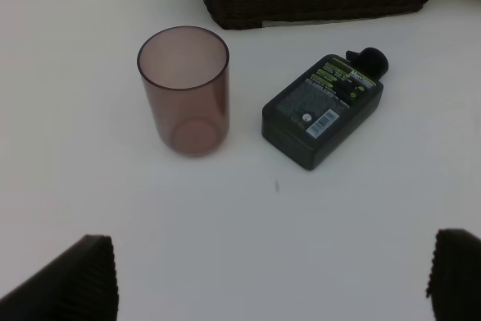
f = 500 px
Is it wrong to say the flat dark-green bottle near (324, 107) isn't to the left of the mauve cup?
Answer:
no
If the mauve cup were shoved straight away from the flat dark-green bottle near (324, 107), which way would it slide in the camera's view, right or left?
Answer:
left
